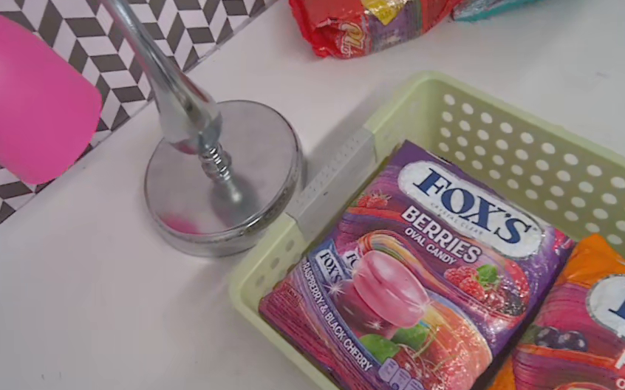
Of the two, point (43, 274) and the pale-green basket at pixel (423, 93), the farther is point (43, 274).
Along the camera's viewing axis, point (103, 288) is 41.9 cm out.
Weighing point (528, 247) against point (11, 303) for camera distance, the nearer is point (528, 247).
